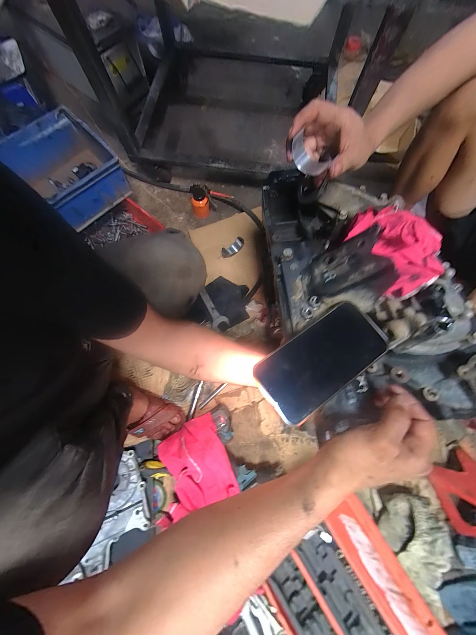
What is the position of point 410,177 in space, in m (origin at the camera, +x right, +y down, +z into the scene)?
(0.419, -0.340, 0.508)

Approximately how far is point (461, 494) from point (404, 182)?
82.5 centimetres

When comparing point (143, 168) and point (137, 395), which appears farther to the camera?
point (143, 168)

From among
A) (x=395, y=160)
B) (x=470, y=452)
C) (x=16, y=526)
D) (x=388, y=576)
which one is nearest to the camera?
(x=16, y=526)

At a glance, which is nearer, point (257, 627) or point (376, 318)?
point (376, 318)

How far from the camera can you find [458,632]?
0.524m

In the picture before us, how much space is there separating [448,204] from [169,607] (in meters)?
0.846

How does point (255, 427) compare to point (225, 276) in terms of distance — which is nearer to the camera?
point (255, 427)

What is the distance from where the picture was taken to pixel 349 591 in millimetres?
424

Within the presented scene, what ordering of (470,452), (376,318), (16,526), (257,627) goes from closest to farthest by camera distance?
(16,526) → (376,318) → (257,627) → (470,452)

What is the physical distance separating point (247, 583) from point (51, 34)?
4.889 feet

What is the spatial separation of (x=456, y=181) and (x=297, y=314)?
0.543 meters

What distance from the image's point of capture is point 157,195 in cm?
79.1

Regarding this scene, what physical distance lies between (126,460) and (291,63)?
4.929ft

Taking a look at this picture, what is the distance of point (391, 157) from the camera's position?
835 mm

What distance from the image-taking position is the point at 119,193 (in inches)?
25.62

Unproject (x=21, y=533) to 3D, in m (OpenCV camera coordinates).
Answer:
(-0.191, 0.191, 0.185)

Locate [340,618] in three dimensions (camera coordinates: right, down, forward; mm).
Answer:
(200, 588, 409)

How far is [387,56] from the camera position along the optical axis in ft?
1.483

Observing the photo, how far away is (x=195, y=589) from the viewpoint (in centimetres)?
17.9

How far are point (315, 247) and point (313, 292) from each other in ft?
0.298

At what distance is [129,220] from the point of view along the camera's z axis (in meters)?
0.760

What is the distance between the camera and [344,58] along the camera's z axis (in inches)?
42.07
